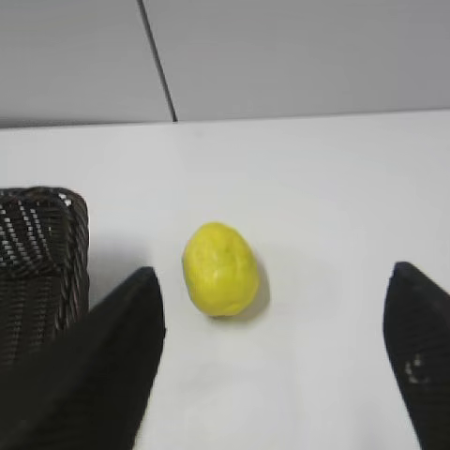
To grasp the lemon seen at (221, 268), the jaws have to slide left.
